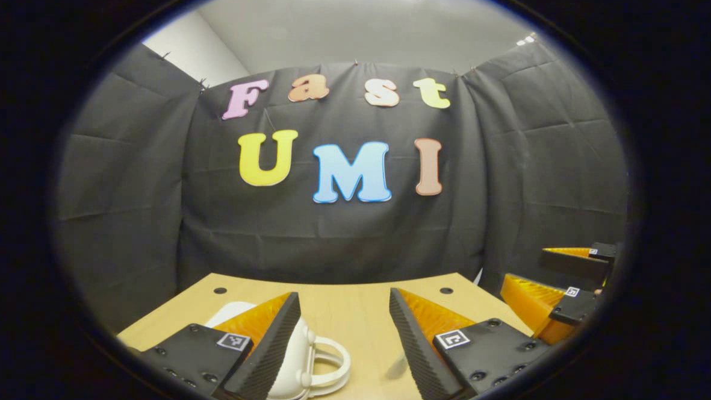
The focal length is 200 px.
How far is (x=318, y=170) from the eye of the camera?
1027mm

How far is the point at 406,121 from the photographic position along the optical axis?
1.067 m

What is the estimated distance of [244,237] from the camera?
979 millimetres

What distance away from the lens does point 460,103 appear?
1.055 meters

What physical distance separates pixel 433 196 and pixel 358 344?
951 mm

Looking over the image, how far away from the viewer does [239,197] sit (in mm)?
986

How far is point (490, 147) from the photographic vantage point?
3.210 feet

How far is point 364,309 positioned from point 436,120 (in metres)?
1.246

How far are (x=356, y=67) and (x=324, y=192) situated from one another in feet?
3.390

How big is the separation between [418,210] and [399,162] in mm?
332

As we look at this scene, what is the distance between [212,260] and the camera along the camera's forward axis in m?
0.947

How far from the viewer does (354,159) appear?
1.046 meters

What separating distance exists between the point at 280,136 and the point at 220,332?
113.3 cm

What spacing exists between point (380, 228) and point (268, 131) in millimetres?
921

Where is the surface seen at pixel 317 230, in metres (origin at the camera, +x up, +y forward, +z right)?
(-0.188, 1.021, -0.206)

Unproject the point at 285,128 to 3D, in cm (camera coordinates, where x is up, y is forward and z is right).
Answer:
(48.8, 101.4, -40.6)

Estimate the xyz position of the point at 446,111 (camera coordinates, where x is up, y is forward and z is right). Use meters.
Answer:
(0.694, 1.090, 0.632)

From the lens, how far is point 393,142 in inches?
41.71
